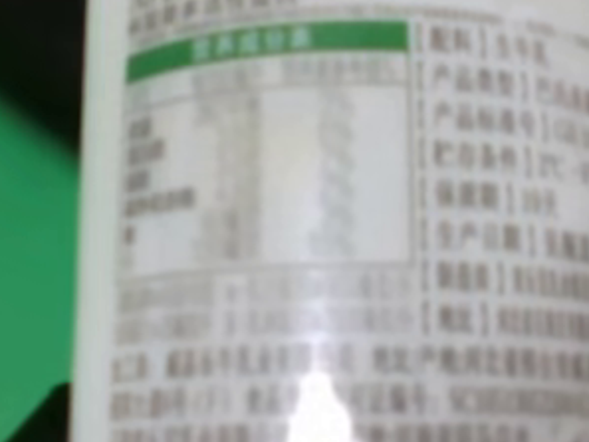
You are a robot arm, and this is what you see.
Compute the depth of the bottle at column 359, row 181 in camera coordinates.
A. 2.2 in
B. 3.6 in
B

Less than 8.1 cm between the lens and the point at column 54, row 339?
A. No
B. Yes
A

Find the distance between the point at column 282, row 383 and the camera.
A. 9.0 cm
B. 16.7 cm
A

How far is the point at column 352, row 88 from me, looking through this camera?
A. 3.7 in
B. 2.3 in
A

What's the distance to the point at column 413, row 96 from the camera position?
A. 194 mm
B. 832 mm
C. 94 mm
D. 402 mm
C

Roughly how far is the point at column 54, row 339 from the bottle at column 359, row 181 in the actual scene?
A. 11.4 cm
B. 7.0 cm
A

